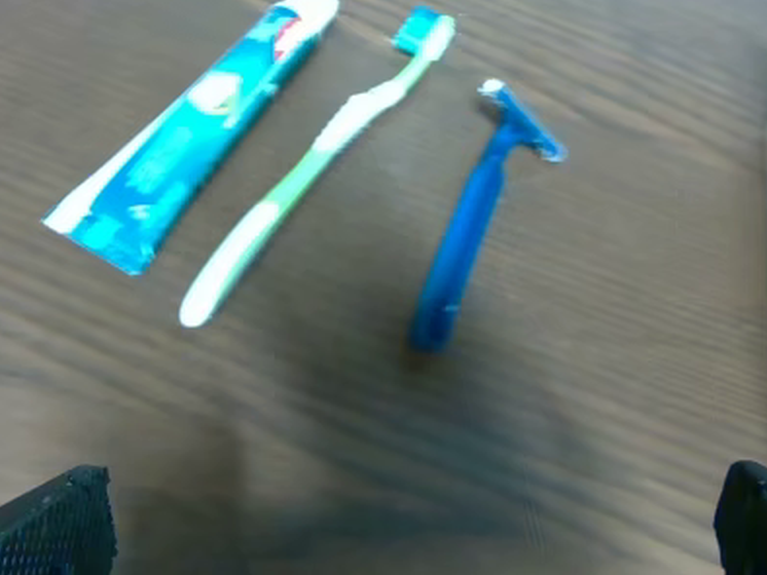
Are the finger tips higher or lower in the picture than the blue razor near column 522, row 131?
lower
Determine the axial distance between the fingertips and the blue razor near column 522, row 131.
19.8 cm
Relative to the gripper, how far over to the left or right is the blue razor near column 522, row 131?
right by 5.1 cm
